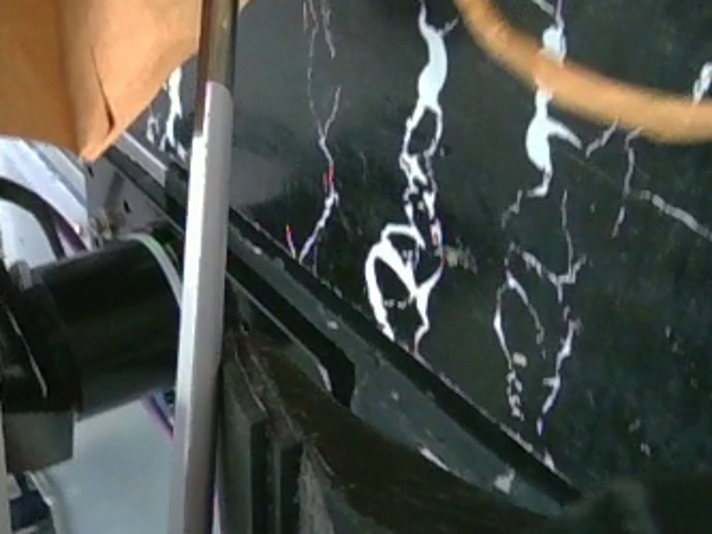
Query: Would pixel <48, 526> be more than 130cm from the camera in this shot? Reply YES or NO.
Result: NO
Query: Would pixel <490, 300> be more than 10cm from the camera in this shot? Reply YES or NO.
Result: YES
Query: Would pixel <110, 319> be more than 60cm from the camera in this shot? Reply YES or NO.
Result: NO
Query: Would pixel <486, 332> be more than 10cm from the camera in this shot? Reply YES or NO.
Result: YES
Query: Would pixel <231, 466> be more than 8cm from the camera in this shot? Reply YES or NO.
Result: YES
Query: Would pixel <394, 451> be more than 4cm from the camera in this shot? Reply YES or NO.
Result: YES
